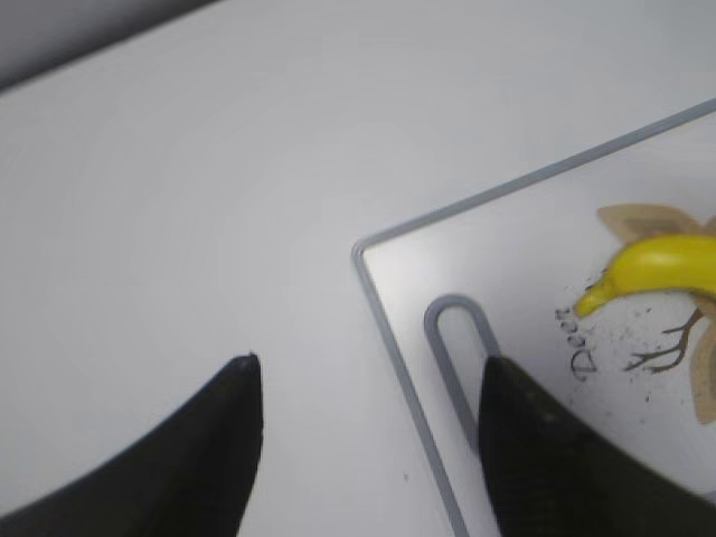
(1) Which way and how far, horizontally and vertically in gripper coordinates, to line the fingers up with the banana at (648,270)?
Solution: 161 mm to the right, then 48 mm down
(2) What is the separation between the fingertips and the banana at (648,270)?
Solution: 256 mm
